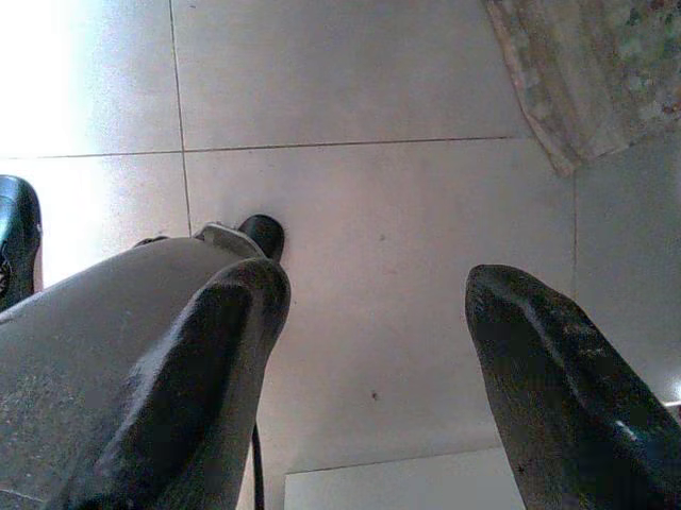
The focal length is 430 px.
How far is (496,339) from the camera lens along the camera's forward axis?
86 mm

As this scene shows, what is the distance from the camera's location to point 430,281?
2.120 ft

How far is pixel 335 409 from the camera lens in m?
0.642

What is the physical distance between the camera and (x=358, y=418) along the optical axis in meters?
0.645

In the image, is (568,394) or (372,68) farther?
(372,68)

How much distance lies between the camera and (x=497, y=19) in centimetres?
62.2

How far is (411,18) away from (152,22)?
0.351 meters

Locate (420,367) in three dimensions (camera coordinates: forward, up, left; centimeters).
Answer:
(65.1, -17.8, -12.2)

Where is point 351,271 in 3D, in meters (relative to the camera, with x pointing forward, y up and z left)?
(0.637, -0.032, -0.017)

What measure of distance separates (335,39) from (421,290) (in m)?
0.378

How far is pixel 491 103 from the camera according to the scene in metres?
0.638

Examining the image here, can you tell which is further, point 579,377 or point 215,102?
point 215,102

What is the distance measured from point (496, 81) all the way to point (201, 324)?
2.208 feet

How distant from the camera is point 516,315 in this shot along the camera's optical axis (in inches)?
3.04

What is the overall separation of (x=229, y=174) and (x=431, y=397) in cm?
44.7

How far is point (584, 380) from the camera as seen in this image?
6.1 cm

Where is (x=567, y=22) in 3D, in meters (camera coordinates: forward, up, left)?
(0.634, 0.336, -0.336)

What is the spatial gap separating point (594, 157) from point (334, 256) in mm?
431

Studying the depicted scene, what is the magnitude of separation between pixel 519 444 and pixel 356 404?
60.2 centimetres

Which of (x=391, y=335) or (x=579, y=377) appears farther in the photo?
(x=391, y=335)

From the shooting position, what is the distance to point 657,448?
0.053 m
